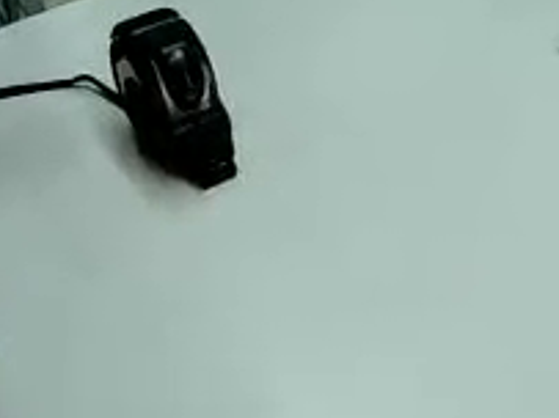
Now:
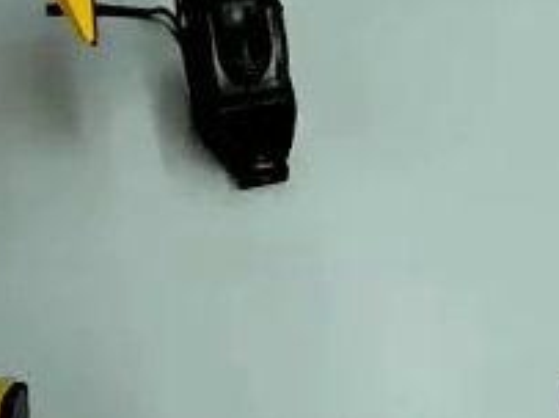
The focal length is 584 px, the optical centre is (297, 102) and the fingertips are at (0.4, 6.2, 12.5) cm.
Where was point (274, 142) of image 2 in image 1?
[220, 149]
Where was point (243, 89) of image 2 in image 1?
[188, 113]
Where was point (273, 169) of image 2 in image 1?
[226, 167]
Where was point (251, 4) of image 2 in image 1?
[184, 44]
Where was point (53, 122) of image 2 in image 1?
[16, 185]
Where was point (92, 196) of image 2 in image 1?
[81, 228]
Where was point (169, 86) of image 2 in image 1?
[114, 132]
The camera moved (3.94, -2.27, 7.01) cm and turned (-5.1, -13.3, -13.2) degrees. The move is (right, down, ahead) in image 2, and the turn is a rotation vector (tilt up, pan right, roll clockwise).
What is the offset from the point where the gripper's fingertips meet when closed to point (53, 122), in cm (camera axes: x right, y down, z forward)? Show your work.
Same point in image 1: (16, 185)
Lens distortion: too large to triangulate
Depth: about 30.1 cm
Right of the camera: about -13.4 cm
Down from the camera: about 1.1 cm
From the fingertips = (right, down, depth) - fingertips = (-13.4, 1.1, 30.1) - (0.4, 6.2, 12.5) = (-13.8, -5.1, 17.6) cm
Between the fingers? no
